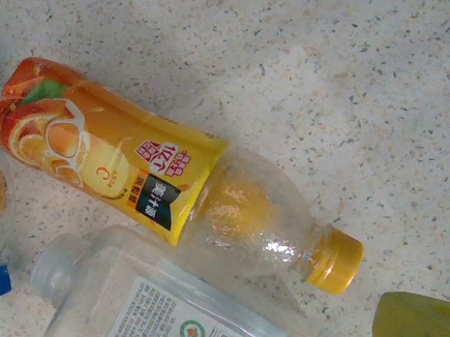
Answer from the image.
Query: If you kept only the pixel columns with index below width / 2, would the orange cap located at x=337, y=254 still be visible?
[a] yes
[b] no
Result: [b] no
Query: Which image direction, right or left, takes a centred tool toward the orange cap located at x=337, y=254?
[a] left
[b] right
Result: [b] right
